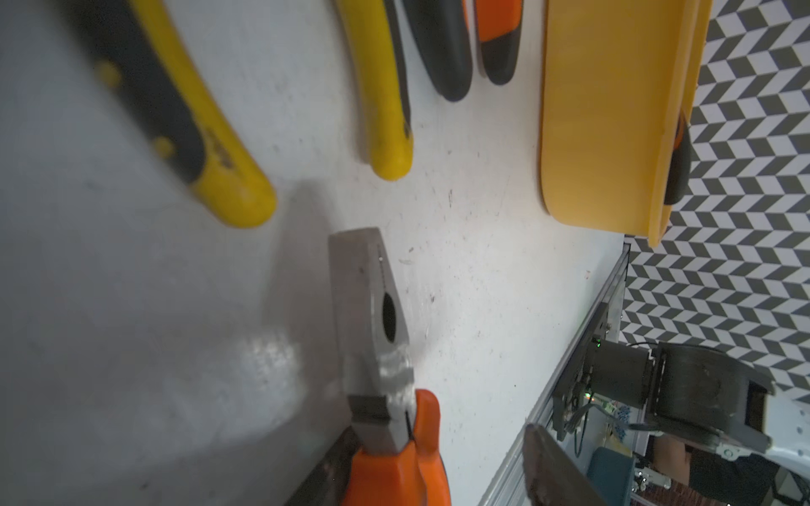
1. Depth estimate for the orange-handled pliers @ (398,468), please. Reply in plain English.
That's 7.4 centimetres.
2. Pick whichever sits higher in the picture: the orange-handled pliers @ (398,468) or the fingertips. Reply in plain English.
In the picture, the fingertips appear higher than the orange-handled pliers @ (398,468).
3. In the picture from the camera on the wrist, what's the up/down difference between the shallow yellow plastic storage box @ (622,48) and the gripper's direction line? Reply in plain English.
Roughly 11.6 centimetres up.
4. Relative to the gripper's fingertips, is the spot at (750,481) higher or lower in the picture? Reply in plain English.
The spot at (750,481) is lower in the picture.
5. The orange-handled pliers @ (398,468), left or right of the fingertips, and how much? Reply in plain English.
Roughly 0.9 centimetres left.
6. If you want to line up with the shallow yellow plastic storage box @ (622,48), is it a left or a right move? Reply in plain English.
Right!
